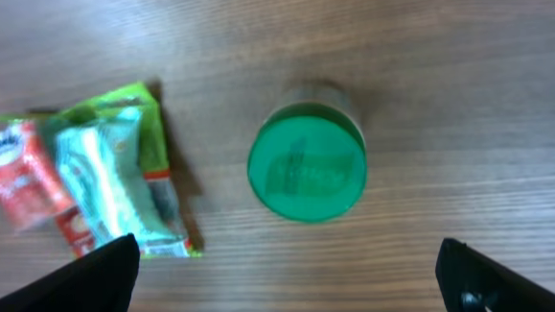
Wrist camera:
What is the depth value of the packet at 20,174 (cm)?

23.1 cm

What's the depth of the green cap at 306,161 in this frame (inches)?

6.4 in

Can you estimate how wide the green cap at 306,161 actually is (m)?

0.061 m

